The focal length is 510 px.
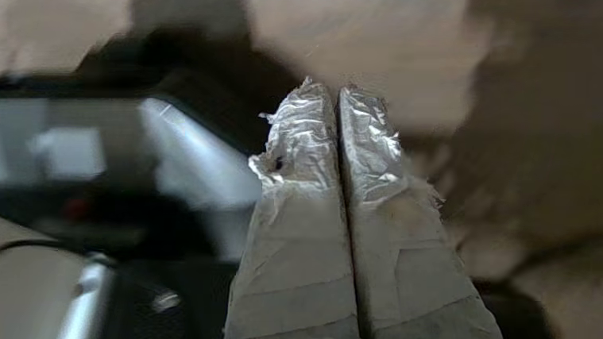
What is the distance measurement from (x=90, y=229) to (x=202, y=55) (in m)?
0.28

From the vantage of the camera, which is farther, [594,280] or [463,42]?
[594,280]

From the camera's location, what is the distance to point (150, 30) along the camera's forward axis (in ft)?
2.22

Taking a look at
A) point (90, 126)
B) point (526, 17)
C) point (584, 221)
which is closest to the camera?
point (90, 126)

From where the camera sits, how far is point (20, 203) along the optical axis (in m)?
0.54

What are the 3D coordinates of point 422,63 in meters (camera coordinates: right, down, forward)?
(0.148, -0.131, 0.627)

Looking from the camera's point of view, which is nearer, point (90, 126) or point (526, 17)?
point (90, 126)

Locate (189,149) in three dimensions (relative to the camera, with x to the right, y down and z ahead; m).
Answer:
(-0.100, -0.018, 0.454)

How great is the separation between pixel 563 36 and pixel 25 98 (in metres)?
0.57

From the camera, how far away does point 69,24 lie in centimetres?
69.7

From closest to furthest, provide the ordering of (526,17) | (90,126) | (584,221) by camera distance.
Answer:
(90,126)
(526,17)
(584,221)

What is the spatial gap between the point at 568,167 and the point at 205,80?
47.3 centimetres

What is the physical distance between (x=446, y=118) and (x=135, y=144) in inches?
15.41

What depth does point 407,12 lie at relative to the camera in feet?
1.97

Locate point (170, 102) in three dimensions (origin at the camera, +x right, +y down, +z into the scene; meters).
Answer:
(-0.114, -0.059, 0.437)

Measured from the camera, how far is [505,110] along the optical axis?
0.64 metres

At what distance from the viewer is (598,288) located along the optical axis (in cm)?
76.4

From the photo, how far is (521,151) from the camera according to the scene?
2.176 feet

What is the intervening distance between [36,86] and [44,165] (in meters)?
0.08

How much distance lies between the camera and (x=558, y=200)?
0.69 metres

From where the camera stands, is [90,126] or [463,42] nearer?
[90,126]

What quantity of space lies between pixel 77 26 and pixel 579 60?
648mm

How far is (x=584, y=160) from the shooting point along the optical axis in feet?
2.15
